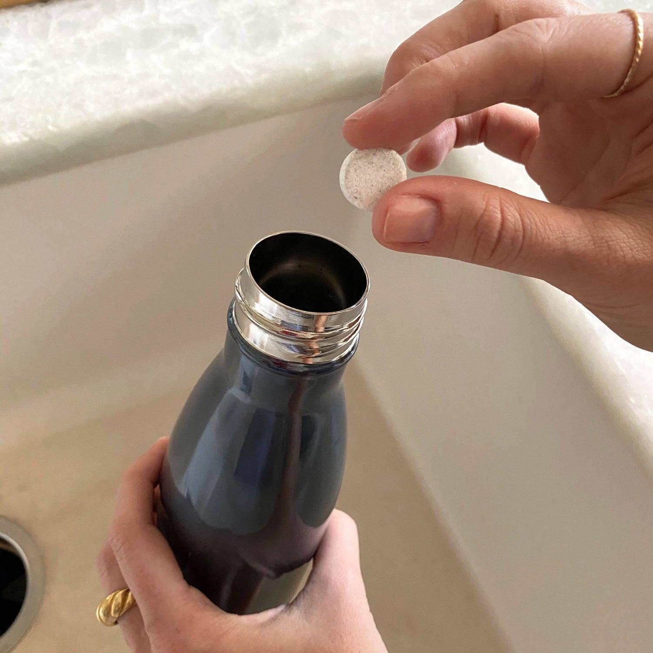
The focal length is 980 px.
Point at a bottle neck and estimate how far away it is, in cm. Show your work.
Location: (300, 300)
Opposite edges: (244, 267), (358, 332)
Apparent size = √((358 - 244)² + (332 - 267)²) = 131 px
Real size ≈ 4.4 cm
Depth = focal length · real size / apparent size = 980 · 4.4 / 131 = 32.9 cm
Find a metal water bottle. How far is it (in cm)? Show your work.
Location: (267, 425)
Opposite edges: (223, 608), (314, 237)
Apparent size = √((314 - 223)² + (608 - 237)²) = 382 px
Real size ≈ 14.3 cm
Depth = focal length · real size / apparent size = 980 · 14.3 / 382 = 36.7 cm
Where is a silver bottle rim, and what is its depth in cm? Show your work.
Location: (296, 322)
Opposite edges: (234, 301), (357, 334)
Apparent size = √((357 - 234)² + (334 - 301)²) = 127 px
Real size ≈ 4.1 cm
Depth = focal length · real size / apparent size = 980 · 4.1 / 127 = 31.6 cm
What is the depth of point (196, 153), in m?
0.451
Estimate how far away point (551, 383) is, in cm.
42.4
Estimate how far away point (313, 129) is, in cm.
47.3
